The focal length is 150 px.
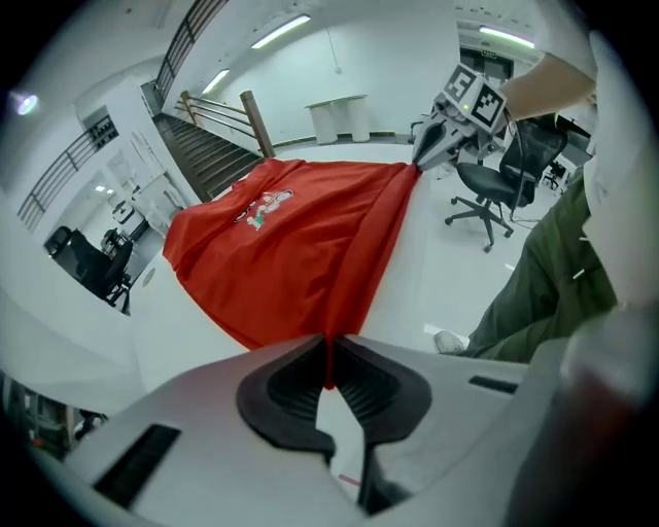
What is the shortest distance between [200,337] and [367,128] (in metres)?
3.12

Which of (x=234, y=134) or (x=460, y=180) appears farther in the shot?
(x=234, y=134)

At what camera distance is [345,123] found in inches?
93.82

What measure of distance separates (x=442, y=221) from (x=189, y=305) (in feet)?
5.36

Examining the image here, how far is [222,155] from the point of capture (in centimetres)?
218.1

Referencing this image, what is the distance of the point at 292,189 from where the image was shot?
308mm

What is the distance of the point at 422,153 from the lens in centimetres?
22.2

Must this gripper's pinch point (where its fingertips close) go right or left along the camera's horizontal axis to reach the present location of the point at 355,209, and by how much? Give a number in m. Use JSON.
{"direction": "right", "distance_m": 0.033}

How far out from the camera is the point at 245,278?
19.2 cm

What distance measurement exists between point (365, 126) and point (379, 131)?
0.46 meters

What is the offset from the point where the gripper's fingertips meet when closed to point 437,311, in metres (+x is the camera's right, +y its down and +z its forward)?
(0.652, 0.252, 0.688)

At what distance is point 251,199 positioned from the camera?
0.31m

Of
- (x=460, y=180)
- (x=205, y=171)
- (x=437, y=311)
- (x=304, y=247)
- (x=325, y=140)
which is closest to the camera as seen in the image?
(x=304, y=247)

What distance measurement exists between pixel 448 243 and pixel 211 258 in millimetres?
1414

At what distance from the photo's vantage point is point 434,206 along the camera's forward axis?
1.31 m

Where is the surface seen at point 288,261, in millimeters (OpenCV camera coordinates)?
(-48, 1, 188)

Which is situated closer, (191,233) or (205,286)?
(205,286)

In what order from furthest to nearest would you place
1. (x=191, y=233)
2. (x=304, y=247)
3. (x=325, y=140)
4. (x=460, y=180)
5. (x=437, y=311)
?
(x=325, y=140) → (x=460, y=180) → (x=437, y=311) → (x=191, y=233) → (x=304, y=247)

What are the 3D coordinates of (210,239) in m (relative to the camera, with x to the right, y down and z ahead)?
(-0.219, -0.040, 0.251)

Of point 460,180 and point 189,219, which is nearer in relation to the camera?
point 189,219

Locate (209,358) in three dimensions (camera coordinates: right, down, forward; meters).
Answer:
(-0.134, 0.112, 0.134)

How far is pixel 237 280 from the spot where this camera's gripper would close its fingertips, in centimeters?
15.5

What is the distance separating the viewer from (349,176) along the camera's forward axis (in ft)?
0.93

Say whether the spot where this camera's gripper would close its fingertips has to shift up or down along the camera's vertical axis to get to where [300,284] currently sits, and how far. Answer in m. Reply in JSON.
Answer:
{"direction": "up", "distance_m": 0.027}

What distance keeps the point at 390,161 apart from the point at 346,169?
0.409 ft

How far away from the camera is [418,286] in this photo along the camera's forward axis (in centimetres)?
14.5

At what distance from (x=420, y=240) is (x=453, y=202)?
1704 millimetres
